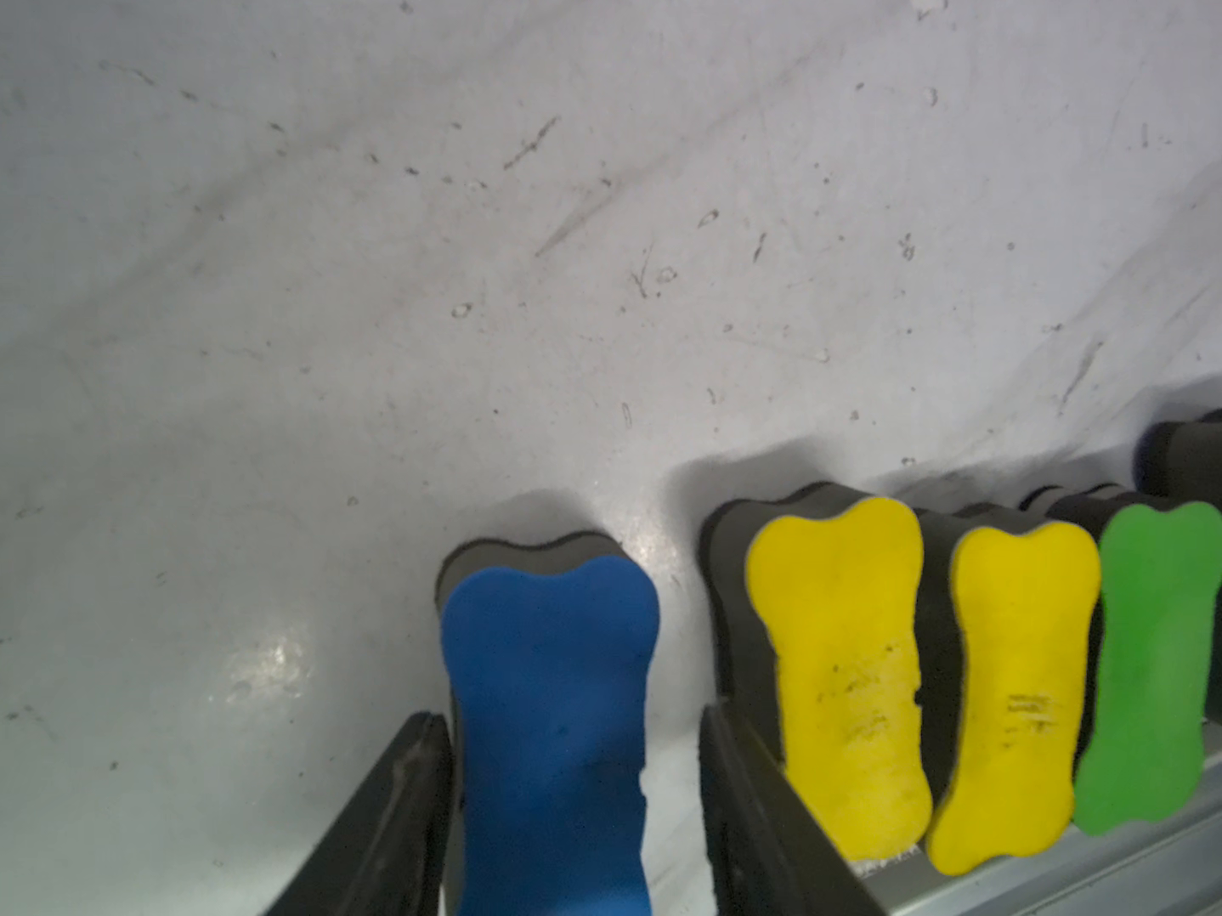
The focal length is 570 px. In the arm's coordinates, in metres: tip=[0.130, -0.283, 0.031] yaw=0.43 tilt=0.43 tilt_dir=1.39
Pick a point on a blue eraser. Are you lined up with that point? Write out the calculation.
Blue eraser: pixel (548, 779)
Spot straight below the gripper: (559, 732)
Error right in the picture ≈ -0.003 m
Error up in the picture ≈ -0.003 m
Picture right, in the arm's axes = (cos(yaw), sin(yaw)) = (cos(0.43), sin(0.43)) = (0.909, 0.417)
Picture up, in the arm's axes = (-sin(yaw), cos(yaw)) = (-0.417, 0.909)
Move = error right * picture right + error up * picture up = -0.003 * (0.909, 0.417) + (-0.003) * (-0.417, 0.909) = (-0.001, -0.004) m
New position = tip + move = (0.130, -0.283) + (-0.001, -0.004) = (0.129, -0.287) m
Length of the move = sqrt((-0.001)^2 + (-0.004)^2) = 0.004 m
Lined up (within 0.02 m)? 0.004 < 0.02, so yes
